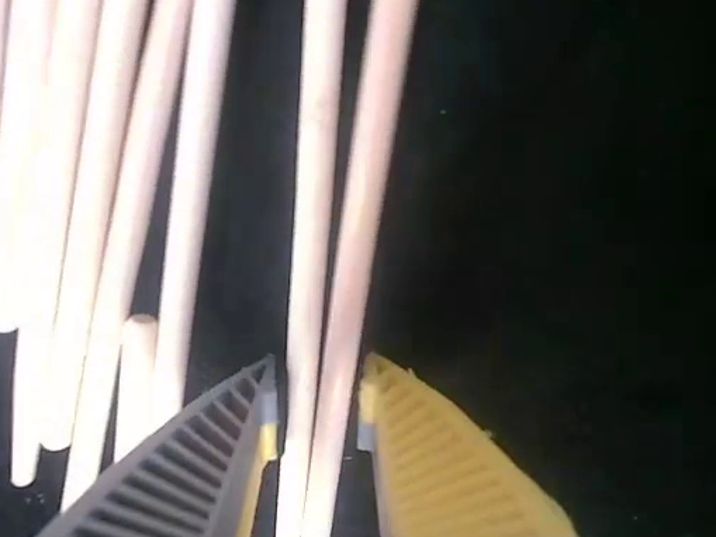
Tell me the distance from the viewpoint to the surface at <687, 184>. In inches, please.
4.5 inches

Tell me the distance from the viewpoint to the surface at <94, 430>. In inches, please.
5.5 inches

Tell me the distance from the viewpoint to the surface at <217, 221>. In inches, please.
4.8 inches

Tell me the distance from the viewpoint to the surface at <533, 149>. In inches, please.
4.4 inches

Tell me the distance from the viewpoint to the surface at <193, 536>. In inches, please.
3.3 inches

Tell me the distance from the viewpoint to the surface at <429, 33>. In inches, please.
4.2 inches

